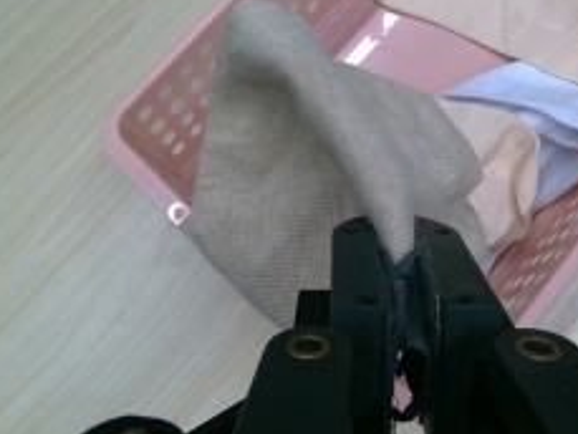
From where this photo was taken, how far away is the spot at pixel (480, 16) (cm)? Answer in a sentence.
From the viewpoint of this photo, the spot at pixel (480, 16) is 34.5 centimetres away.
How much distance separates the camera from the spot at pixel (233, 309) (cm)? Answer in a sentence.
The spot at pixel (233, 309) lies at roughly 32.9 centimetres from the camera.
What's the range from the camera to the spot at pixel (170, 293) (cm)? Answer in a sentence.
The camera sees the spot at pixel (170, 293) at a depth of 33.5 centimetres.
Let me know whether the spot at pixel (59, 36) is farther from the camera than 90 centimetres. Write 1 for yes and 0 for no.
0
